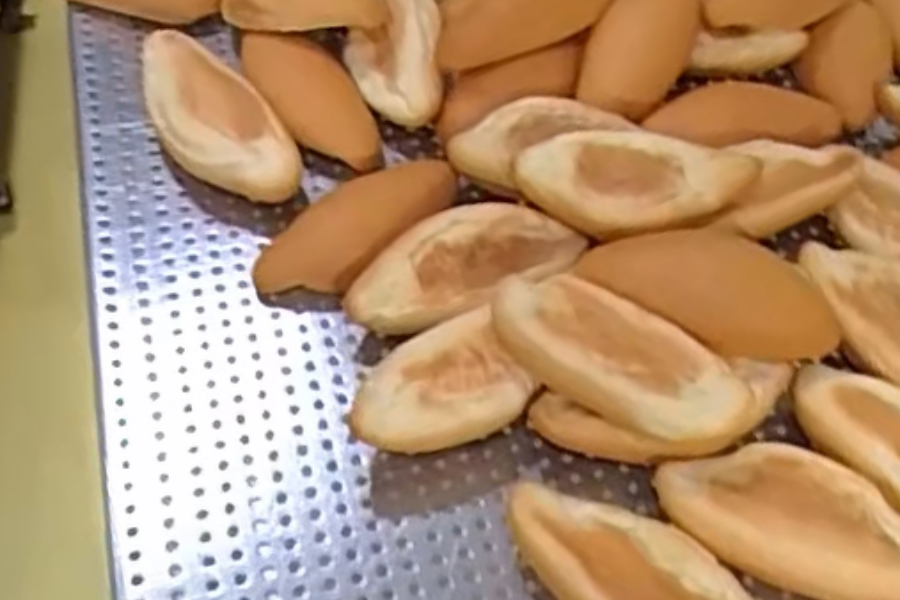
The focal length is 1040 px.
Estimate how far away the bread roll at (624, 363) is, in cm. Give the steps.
Edges: (496, 290), (749, 431)
Physical span ≈ 15.2 cm
Apparent span = √((749 − 496)² + (431 − 290)²) = 290 px
Distance = focal length × physical span / apparent span = 1040 × 15.2 / 290 = 54.5 cm
